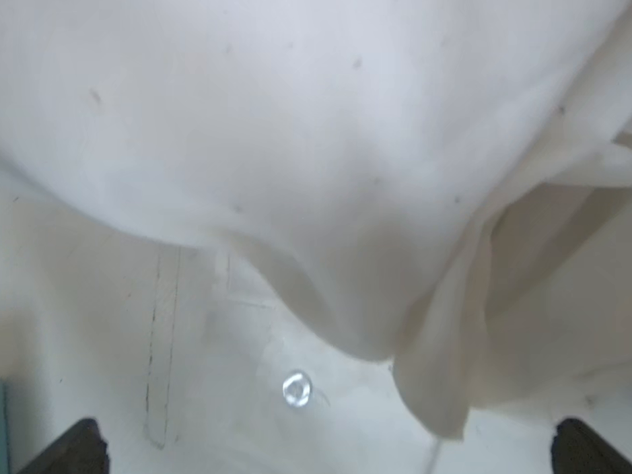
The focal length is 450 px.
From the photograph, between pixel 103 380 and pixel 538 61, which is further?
pixel 103 380

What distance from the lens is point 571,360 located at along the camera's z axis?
153 mm

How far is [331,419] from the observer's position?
17.8 cm

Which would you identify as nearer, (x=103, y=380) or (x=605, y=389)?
(x=605, y=389)

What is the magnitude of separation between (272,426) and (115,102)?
130 millimetres

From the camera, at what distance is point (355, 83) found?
0.282 feet

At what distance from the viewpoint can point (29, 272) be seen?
0.784ft

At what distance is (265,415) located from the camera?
187 mm

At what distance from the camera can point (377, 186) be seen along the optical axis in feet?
0.30

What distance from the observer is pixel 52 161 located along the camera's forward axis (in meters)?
0.12

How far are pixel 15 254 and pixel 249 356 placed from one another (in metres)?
0.15

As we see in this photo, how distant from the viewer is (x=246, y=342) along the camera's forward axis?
0.19m

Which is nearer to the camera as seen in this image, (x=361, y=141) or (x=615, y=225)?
(x=361, y=141)

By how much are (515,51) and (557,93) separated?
1.2 centimetres

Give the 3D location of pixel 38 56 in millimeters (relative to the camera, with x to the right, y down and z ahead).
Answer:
(-74, -46, 119)

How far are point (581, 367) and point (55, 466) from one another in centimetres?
14.9

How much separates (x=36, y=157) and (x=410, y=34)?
0.345 ft

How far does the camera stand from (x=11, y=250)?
246 mm

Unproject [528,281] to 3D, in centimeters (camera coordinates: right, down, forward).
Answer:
(7.5, 1.4, 16.0)

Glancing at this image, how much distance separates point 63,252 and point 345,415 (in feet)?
0.52

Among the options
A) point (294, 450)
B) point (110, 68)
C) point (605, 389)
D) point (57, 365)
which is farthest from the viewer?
point (57, 365)

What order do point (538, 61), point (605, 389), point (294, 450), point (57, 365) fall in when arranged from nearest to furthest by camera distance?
point (538, 61) → point (605, 389) → point (294, 450) → point (57, 365)

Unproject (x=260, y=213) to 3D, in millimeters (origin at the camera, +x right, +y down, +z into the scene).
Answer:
(-12, -5, 100)
